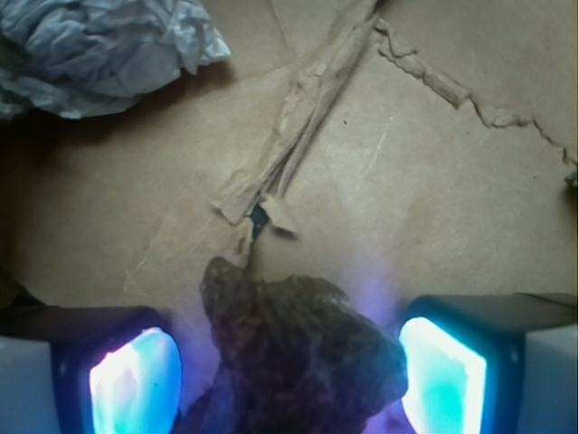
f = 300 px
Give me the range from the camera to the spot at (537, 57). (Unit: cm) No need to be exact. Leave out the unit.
6
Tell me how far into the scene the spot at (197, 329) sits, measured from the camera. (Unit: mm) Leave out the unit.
67
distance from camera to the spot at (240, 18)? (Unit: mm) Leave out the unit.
70
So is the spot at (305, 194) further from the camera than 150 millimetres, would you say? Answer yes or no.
no
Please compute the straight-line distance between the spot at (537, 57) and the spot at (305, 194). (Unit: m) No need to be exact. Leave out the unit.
0.07
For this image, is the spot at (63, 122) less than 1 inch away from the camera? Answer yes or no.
no
